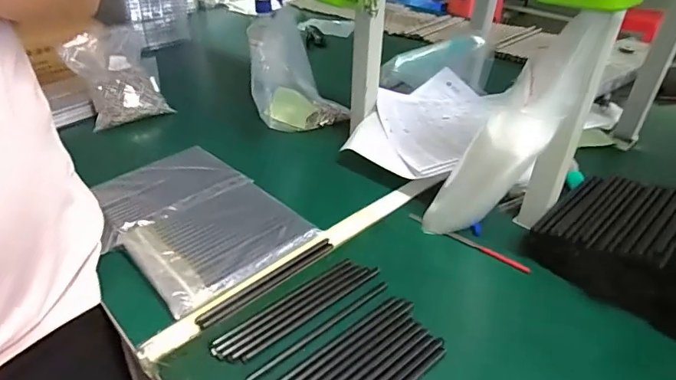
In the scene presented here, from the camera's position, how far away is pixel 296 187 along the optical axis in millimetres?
820

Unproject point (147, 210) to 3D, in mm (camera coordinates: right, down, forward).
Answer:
(-245, 26, 584)

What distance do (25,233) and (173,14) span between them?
41.55 inches

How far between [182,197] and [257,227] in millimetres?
130

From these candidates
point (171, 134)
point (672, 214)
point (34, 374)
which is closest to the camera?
point (34, 374)

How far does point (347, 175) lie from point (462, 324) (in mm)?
318

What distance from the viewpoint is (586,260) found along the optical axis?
1.584ft

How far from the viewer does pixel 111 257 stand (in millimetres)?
521

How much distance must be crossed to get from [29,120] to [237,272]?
9.62 inches

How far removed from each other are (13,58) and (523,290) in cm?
63.0

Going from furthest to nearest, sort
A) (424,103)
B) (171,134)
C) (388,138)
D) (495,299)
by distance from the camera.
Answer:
1. (171,134)
2. (424,103)
3. (388,138)
4. (495,299)

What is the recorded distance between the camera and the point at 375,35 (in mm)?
652

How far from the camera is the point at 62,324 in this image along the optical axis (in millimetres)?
446

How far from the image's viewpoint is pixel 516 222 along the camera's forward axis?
59.1 centimetres

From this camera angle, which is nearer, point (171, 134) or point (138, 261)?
point (138, 261)

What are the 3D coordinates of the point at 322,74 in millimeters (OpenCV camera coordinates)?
(-42, -305, 1200)

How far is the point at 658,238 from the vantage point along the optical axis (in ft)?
1.530

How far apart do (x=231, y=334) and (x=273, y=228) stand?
146 mm

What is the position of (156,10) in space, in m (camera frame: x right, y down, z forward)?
(-0.485, -0.481, 1.212)

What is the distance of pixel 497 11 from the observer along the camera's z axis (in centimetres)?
85.7

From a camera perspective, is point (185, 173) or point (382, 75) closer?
point (185, 173)

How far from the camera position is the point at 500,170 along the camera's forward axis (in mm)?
467
